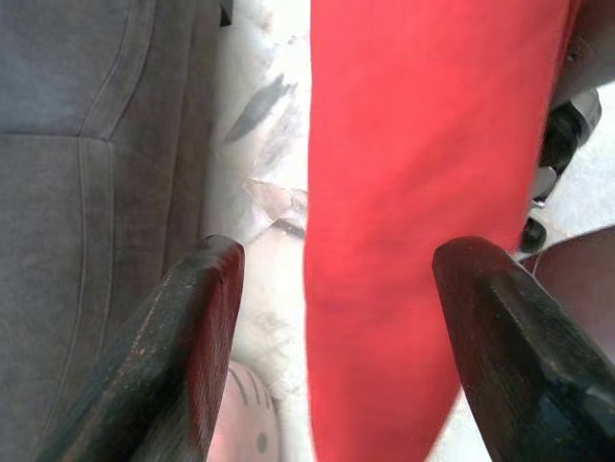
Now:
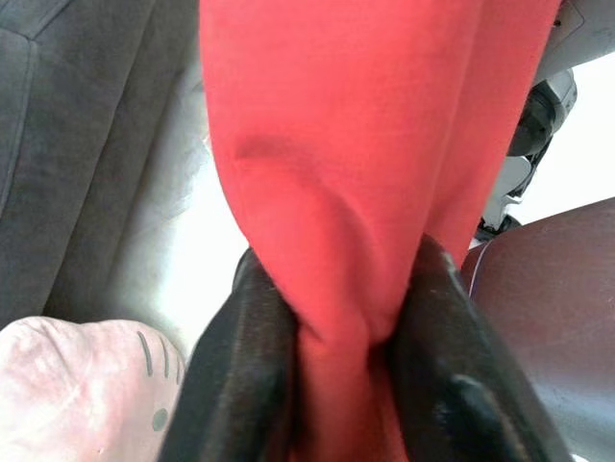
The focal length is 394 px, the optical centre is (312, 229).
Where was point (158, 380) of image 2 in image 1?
[253, 408]
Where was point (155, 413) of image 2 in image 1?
[257, 437]
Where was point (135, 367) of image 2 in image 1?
[234, 398]
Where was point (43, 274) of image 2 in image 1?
hidden
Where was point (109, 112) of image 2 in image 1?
[169, 182]
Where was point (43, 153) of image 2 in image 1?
[130, 230]
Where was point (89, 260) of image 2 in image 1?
hidden
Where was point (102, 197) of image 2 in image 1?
[174, 256]
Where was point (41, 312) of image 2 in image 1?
hidden
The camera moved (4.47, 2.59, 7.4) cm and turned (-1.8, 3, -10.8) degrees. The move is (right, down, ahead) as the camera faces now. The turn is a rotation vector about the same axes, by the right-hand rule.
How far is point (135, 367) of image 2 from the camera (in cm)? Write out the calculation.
Match in image 1: (234, 398)
Lens distortion: small
With the camera's turn undone = (234, 398) rotated by (1.8, -3, 10.8) degrees = (184, 366)
Disparity in x = 184 - 135 = 49 px
Pixels from centre = 184 - 312 = -128 px
Depth = (focal length * move right - pixels from centre * move ahead) / disparity = (394 * 4.47 - (-128) * 7.4) / 49 = (1761.18 - (-947.2)) / 49 = 2708.38 / 49 = 55.3 cm
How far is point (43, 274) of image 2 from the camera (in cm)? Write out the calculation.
Match in image 1: hidden, so can't triangulate
Depth ≈ 51.1 cm
